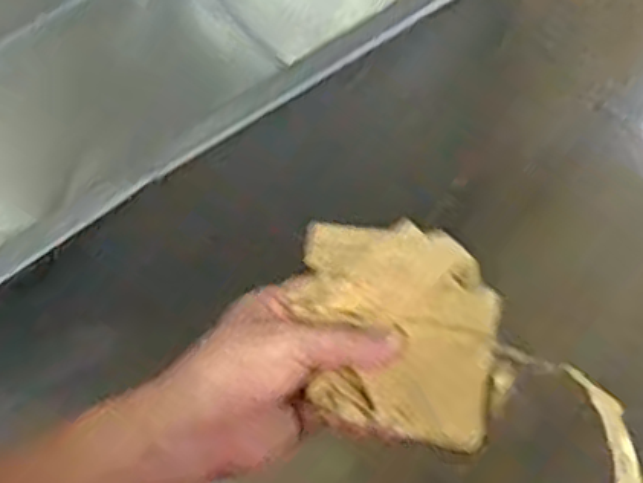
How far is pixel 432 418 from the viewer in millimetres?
476

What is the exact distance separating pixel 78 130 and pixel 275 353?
1.229 meters

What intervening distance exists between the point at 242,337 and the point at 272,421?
47 mm

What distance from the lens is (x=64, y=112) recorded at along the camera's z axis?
1.606 metres

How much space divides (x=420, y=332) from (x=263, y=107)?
0.262 meters

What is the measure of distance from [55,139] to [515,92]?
2.681 ft

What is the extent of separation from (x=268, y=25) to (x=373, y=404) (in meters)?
1.193

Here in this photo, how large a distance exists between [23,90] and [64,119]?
3.60 inches

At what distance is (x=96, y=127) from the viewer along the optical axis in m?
1.591

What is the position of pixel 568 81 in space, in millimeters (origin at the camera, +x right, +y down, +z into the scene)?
(446, -288, 1648)

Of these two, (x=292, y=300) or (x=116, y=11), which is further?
(x=116, y=11)

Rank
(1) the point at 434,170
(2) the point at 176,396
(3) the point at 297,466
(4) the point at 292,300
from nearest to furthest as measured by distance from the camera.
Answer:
(2) the point at 176,396 → (4) the point at 292,300 → (3) the point at 297,466 → (1) the point at 434,170

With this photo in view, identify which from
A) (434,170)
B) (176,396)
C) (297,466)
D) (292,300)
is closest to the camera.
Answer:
(176,396)

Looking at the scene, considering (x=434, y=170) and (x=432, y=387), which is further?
(x=434, y=170)

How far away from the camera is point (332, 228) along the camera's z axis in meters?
0.532

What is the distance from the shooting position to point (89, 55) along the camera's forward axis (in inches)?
62.44

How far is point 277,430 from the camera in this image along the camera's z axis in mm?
482

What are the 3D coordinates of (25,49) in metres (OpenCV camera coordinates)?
(-0.527, -0.341, 1.608)

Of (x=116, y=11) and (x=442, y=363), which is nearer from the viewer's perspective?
(x=442, y=363)

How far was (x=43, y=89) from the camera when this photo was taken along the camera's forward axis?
161.0 centimetres

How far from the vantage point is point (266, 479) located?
4.242 ft

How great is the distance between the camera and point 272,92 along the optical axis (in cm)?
68.6

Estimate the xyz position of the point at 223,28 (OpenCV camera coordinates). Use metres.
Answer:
(-0.169, -0.369, 1.573)
